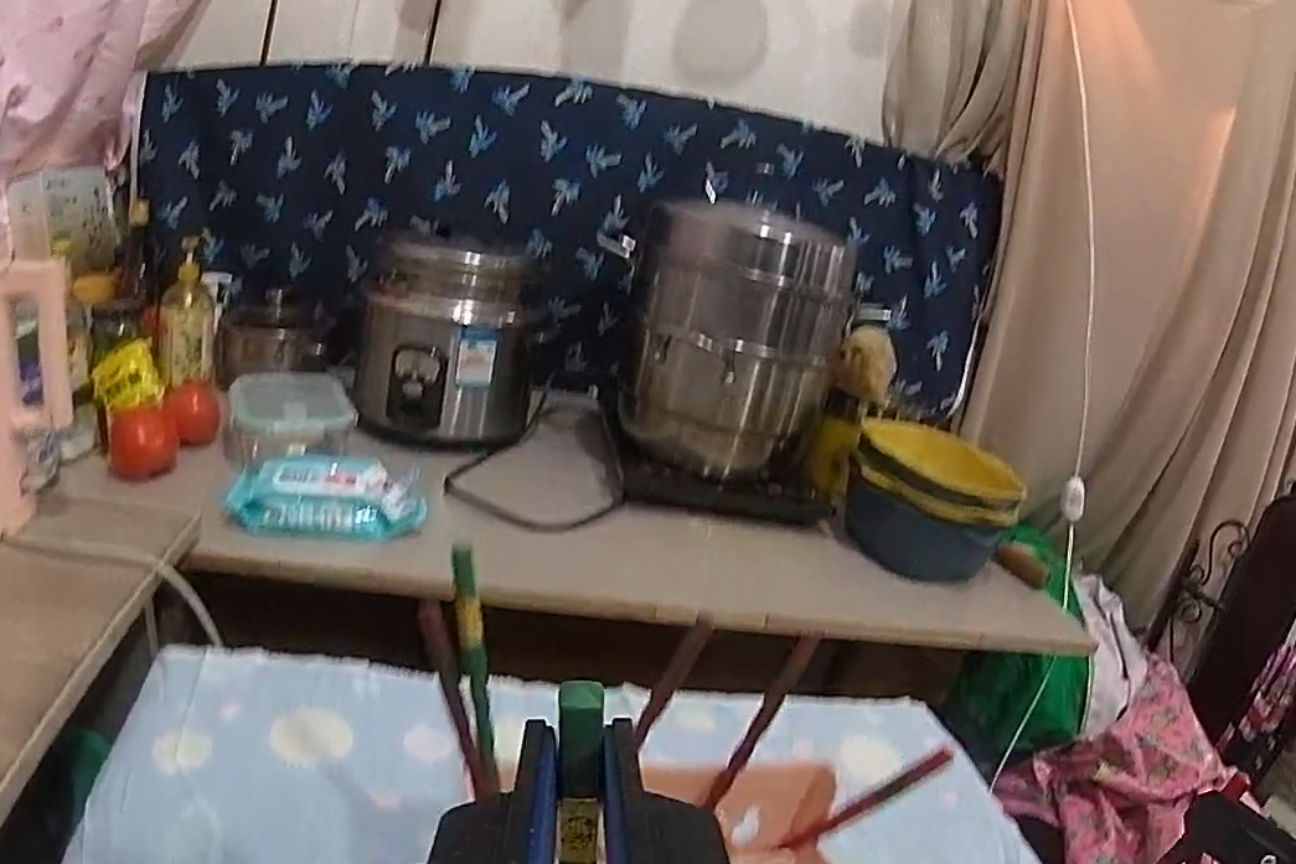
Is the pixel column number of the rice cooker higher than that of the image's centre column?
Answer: no
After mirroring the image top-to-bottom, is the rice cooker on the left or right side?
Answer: left
